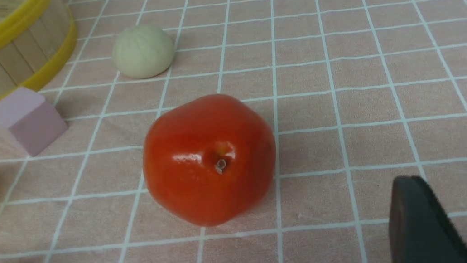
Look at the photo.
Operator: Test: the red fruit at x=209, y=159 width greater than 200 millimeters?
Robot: no
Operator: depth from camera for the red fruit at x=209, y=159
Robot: approximately 0.219 meters
